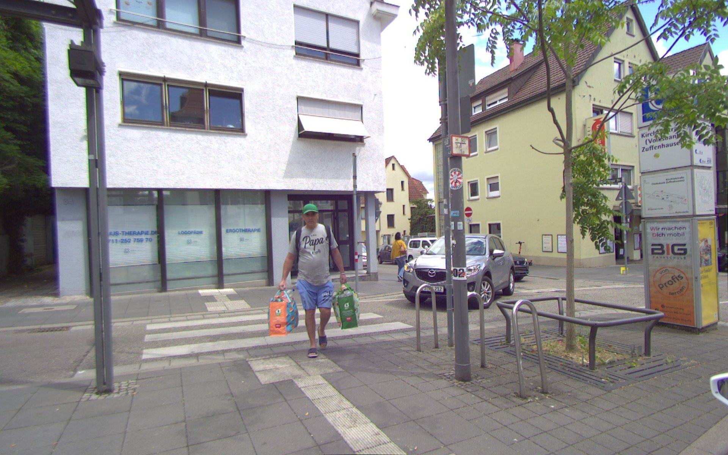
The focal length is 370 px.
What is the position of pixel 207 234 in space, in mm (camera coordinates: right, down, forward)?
(-4442, 118, 10410)

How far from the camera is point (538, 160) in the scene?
792 inches

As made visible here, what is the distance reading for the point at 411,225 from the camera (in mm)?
42686

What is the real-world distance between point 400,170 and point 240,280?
3577cm

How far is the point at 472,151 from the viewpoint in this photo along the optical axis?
24.8 m

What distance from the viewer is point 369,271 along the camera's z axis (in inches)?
502

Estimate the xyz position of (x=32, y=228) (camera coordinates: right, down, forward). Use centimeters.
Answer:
(-1433, -7, 1602)

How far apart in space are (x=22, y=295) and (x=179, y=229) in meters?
3.48

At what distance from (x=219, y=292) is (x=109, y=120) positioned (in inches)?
189

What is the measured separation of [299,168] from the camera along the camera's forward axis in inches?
445

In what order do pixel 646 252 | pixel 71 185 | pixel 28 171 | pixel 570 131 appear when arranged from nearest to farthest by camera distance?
pixel 570 131 < pixel 646 252 < pixel 71 185 < pixel 28 171

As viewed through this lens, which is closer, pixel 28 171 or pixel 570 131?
pixel 570 131

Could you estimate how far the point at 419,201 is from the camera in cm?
4195

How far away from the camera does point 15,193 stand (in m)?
12.1

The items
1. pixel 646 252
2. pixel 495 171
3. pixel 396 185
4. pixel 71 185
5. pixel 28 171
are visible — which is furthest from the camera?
pixel 396 185

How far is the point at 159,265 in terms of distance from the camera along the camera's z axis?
9.67 meters

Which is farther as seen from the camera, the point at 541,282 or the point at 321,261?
the point at 541,282

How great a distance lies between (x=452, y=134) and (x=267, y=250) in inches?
328

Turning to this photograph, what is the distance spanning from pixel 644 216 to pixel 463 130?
469cm

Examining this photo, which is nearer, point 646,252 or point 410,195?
point 646,252

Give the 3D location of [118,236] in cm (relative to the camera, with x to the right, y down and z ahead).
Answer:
(-626, 15, 943)

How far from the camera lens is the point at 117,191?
30.9ft

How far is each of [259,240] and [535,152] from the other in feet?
52.4
